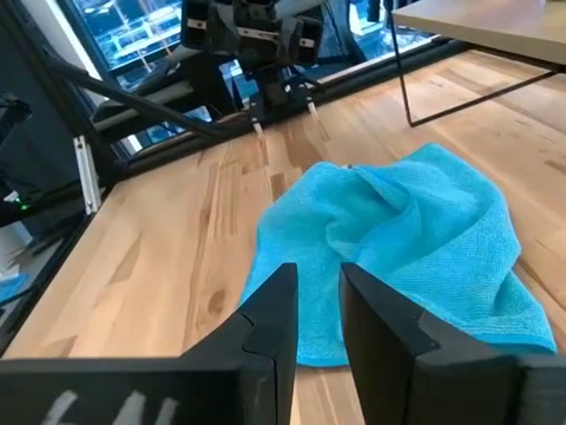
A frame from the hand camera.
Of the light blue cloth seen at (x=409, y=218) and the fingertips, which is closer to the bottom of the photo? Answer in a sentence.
The fingertips are closer to the bottom edge than the light blue cloth seen at (x=409, y=218).
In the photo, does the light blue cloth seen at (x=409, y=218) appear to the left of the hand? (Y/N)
N.
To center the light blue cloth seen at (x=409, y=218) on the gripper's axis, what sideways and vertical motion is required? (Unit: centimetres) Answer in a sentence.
The sideways and vertical offset from the gripper's axis to the light blue cloth seen at (x=409, y=218) is 8.6 centimetres to the right and 5.4 centimetres down.
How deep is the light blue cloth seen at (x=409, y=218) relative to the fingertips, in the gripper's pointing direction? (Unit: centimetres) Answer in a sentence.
The along-axis distance from the fingertips to the light blue cloth seen at (x=409, y=218) works out to 18.4 centimetres.
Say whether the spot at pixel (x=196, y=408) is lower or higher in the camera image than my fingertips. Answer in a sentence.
The spot at pixel (x=196, y=408) is lower in the camera image.
